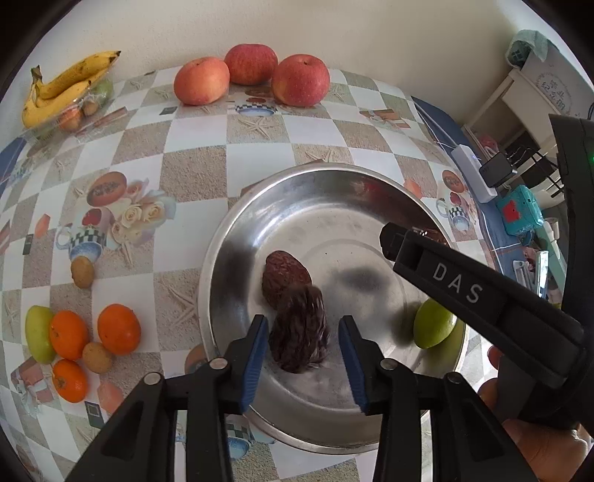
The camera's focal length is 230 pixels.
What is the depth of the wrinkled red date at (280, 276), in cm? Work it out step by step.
Physical size: about 3.3 cm
Edges: (262, 291), (299, 261)
Size in pixels = sqrt((299 - 262)^2 + (291 - 261)^2) = 48 px
Distance from the camera = focal length * physical size / size in pixels = 230 * 3.3 / 48 = 15.8 cm
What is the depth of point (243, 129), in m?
0.21
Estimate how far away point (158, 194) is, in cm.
17.3
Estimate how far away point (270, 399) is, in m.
0.13
